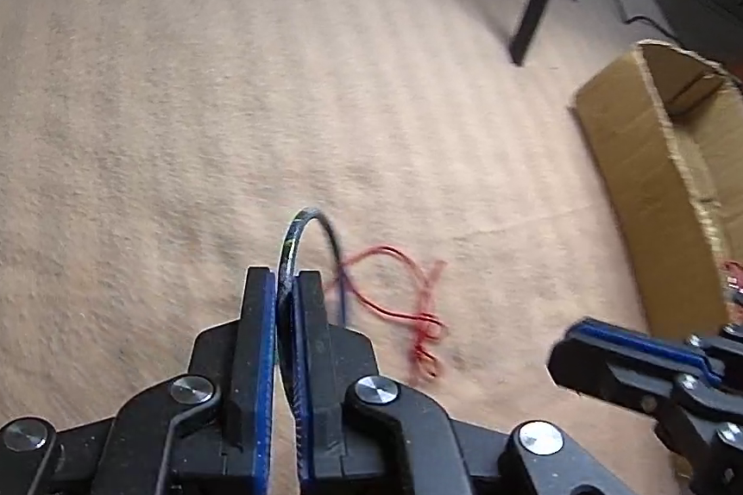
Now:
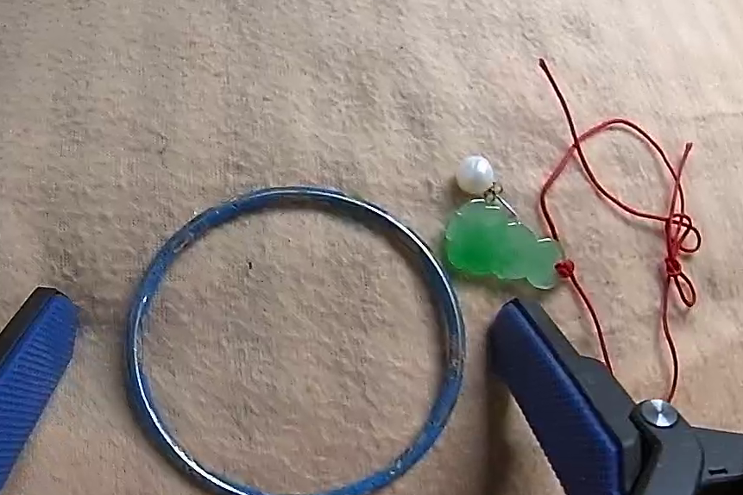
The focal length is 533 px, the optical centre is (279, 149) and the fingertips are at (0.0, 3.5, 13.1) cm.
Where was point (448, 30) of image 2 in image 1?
[256, 185]
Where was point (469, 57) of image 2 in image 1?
[269, 205]
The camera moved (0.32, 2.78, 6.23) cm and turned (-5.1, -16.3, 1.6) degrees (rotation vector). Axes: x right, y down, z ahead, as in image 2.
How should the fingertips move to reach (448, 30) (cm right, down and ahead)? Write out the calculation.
Same point in image 1: (256, 185)
Lens distortion: small
With the camera's turn undone = (256, 185) rotated by (5.1, 16.3, -1.6) degrees = (411, 136)
Disparity in y = 136 − 30 = 106 px
Pixels from centre = 136 − 149 = -13 px
Depth = (focal length × move down − pixels from centre × move ahead) / disparity = (533 × 2.78 − (-13) × 6.23) / 106 = (1481.74 − (-80.99)) / 106 = 1562.73 / 106 = 14.7 cm
Right of the camera ≈ 4.9 cm
Down from the camera ≈ -3.5 cm
Offset = (right, down, depth) − fingertips = (4.9, -3.5, 14.7) − (0.0, 3.5, 13.1) = (4.9, -7.0, 1.6) cm
Would closing now pinch that exact spot? no
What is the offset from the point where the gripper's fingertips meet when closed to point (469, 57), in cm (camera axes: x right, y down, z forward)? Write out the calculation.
Same point in image 1: (269, 205)
Lens distortion: small
With the camera's turn undone = (269, 205) rotated by (5.1, 16.3, -1.6) degrees = (425, 156)
Disparity in y = 156 − 57 = 99 px
Pixels from centre = 156 − 149 = 7 px
Depth = (focal length × move down − pixels from centre × move ahead) / disparity = (533 × 2.78 − 7 × 6.23) / 99 = (1481.74 − 43.61) / 99 = 1438.13 / 99 = 14.5 cm
Right of the camera ≈ 5.5 cm
Down from the camera ≈ -2.7 cm
Offset = (right, down, depth) − fingertips = (5.5, -2.7, 14.5) − (0.0, 3.5, 13.1) = (5.5, -6.2, 1.4) cm
Would closing now pinch that exact spot? no
